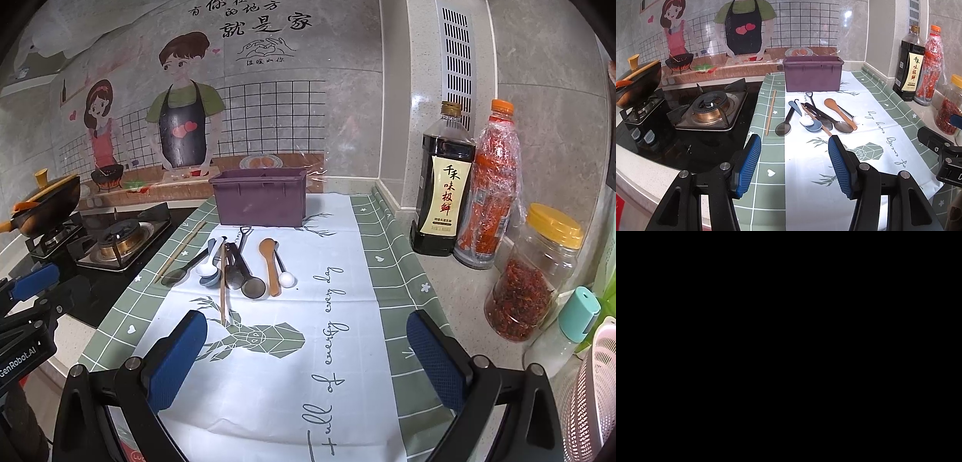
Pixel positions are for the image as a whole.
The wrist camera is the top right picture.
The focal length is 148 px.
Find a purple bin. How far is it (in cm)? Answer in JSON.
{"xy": [812, 75], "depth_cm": 46.6}
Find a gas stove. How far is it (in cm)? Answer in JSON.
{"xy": [709, 108], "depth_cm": 35.2}
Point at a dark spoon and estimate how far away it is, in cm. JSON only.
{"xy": [784, 126], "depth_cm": 34.5}
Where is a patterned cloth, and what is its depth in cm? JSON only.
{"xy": [870, 152], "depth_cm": 26.3}
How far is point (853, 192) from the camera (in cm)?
6.0
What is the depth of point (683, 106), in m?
0.332
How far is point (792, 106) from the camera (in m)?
0.419
